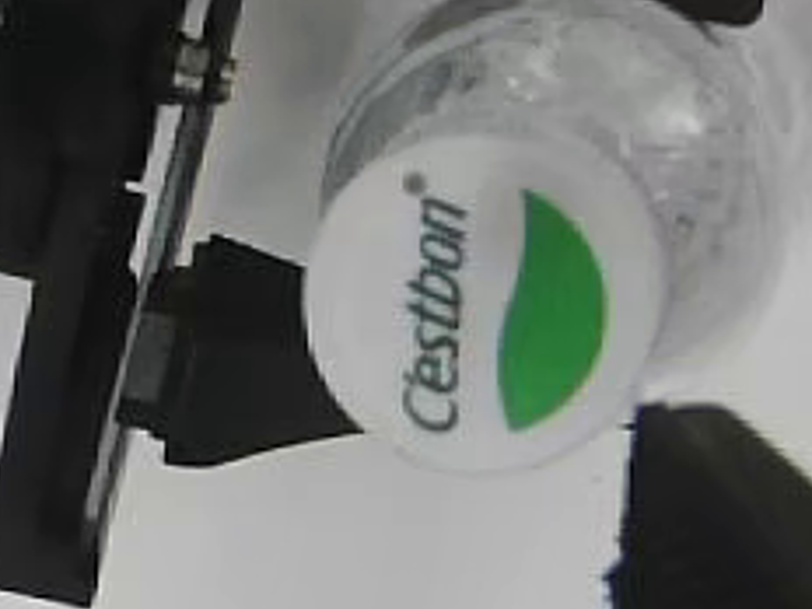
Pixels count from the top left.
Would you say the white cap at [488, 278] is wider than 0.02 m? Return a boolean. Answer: true
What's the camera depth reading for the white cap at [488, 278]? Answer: 0.15 m
